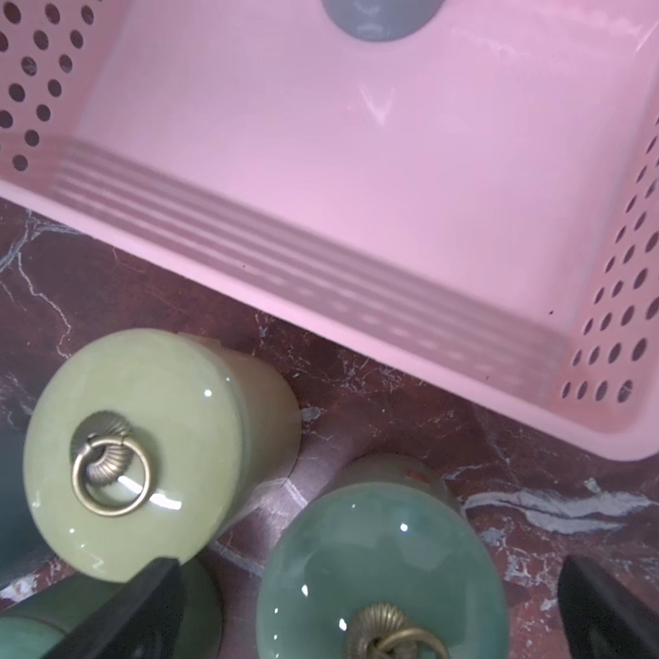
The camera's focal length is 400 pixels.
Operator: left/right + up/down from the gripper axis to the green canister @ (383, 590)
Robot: Right: 0.4 cm, down: 2.6 cm
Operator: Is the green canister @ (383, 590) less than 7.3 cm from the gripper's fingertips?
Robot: Yes
